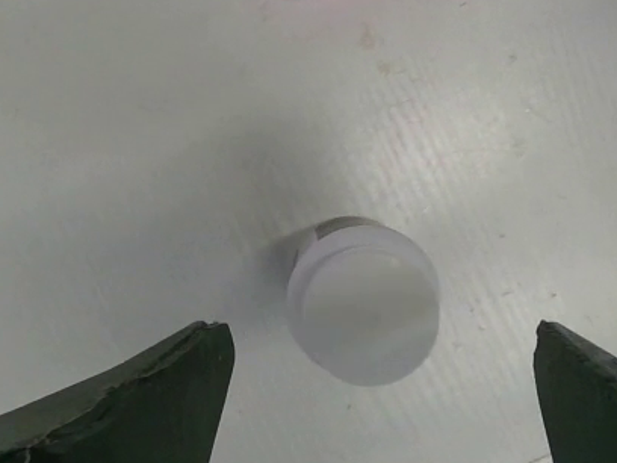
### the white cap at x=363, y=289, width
Roughly 45 mm.

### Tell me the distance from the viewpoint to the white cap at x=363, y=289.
Close to 167 mm.

